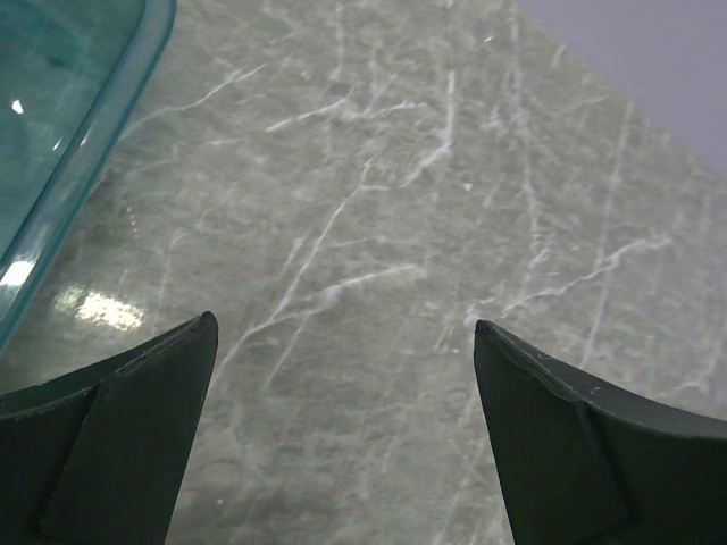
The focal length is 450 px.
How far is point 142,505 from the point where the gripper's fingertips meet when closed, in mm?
75

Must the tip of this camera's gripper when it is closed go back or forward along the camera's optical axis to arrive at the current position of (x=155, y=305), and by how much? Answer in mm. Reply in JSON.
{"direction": "forward", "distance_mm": 115}

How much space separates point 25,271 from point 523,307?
0.382m

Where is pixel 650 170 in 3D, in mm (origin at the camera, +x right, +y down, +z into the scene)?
(407, -148, 621)

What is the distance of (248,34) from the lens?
13.38 inches

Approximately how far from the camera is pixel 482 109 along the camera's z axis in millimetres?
461

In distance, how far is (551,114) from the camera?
1.723 feet

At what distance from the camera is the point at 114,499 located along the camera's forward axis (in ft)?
0.293

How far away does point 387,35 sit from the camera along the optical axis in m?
0.416

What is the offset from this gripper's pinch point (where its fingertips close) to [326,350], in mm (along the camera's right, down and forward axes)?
(-19, 35, 164)

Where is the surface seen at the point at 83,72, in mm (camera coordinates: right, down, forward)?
(-172, -125, 271)

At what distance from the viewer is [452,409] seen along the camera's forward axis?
35.6 cm

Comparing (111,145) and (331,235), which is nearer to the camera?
(111,145)

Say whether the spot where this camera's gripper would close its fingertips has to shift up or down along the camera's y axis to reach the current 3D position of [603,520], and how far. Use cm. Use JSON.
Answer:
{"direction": "down", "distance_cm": 2.3}

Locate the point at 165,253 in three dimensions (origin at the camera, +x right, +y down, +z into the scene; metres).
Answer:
(-0.121, -0.013, 0.274)

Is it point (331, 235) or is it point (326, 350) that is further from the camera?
point (331, 235)

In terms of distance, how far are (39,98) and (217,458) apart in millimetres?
235

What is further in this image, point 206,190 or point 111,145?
point 206,190

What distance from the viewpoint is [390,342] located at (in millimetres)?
340

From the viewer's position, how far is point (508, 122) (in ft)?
1.572

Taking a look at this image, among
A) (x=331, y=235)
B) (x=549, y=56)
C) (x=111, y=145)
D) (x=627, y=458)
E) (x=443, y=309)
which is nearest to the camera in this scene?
(x=627, y=458)

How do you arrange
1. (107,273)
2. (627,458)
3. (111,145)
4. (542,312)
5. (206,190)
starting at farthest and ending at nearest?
(542,312)
(206,190)
(107,273)
(111,145)
(627,458)

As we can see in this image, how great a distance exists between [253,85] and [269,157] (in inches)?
2.28

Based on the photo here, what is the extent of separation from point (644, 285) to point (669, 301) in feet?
0.184

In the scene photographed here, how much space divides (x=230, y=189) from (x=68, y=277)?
11.2 cm

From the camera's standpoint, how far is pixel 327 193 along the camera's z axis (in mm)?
343

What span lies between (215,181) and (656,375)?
52.1 cm
